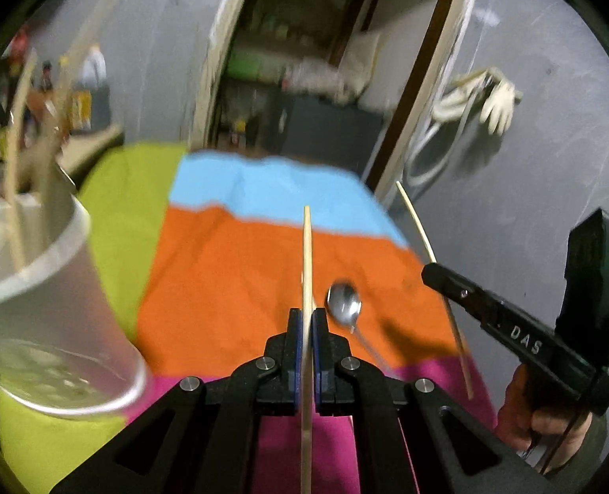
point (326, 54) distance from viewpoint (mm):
1469
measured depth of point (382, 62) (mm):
1071
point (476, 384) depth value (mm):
187
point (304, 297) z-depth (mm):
131
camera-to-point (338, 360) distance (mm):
82
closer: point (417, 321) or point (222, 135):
point (417, 321)
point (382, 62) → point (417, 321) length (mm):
1471
